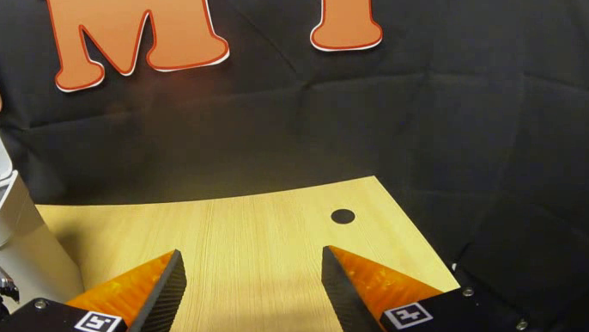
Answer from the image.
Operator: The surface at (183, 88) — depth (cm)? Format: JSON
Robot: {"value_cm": 46.7}
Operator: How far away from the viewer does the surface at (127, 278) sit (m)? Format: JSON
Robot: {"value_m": 0.105}
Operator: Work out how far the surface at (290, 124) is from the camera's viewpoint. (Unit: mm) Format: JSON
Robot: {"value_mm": 574}
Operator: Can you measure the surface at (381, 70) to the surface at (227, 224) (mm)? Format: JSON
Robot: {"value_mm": 513}
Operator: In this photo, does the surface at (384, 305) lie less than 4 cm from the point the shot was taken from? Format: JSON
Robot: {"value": false}
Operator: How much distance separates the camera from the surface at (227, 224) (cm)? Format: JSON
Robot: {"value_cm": 60.7}
